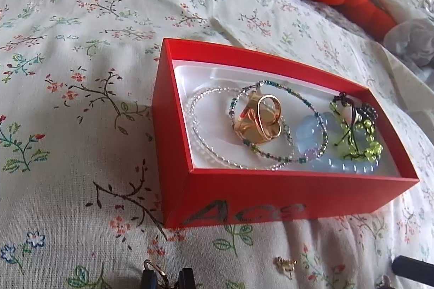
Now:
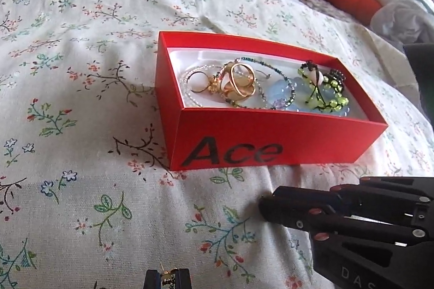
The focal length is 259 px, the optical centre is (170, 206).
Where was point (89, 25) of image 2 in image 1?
[81, 20]
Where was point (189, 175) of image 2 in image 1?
[188, 236]
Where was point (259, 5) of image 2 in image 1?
[274, 11]
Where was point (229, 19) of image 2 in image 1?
[241, 23]
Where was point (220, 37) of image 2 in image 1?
[238, 52]
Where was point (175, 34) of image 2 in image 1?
[183, 44]
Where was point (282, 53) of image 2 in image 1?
[308, 77]
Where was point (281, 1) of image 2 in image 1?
[298, 9]
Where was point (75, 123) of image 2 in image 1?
[47, 157]
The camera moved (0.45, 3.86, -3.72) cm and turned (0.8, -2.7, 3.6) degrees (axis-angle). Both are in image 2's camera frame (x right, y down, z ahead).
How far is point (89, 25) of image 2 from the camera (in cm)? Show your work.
Match in image 1: (81, 20)
Lens distortion: too large to triangulate
Estimated depth ≈ 27.7 cm
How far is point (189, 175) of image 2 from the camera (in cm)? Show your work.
Match in image 1: (188, 236)
Lens distortion: small
Corrected for the turn = (188, 236) rotated by (-0.8, 2.7, -3.6) degrees = (202, 238)
Disparity in y = 238 - 175 = 63 px
Pixels from centre = 238 - 206 = 32 px
Depth = (focal length · move down - pixels from centre · move ahead) / disparity = (259 · 3.86 - 32 · (-3.72)) / 63 = (999.74 - (-119.04)) / 63 = 1118.78 / 63 = 17.8 cm
